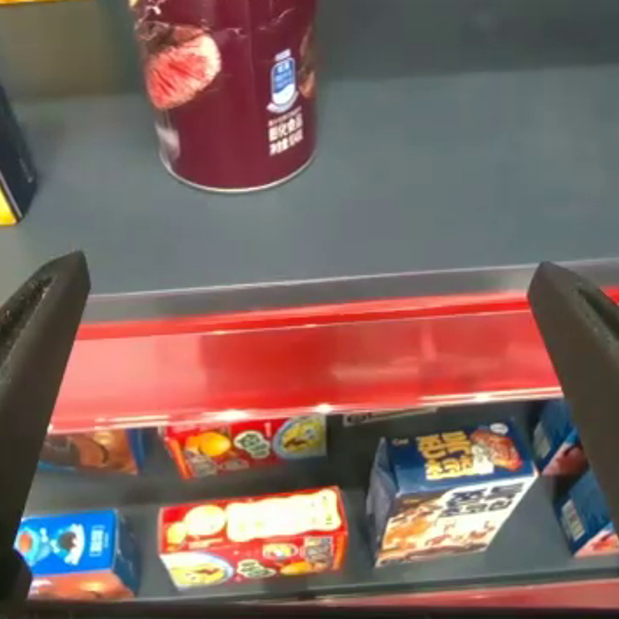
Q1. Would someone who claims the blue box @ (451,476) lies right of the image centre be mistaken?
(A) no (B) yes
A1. A

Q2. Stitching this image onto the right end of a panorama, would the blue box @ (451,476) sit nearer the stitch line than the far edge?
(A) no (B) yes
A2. A

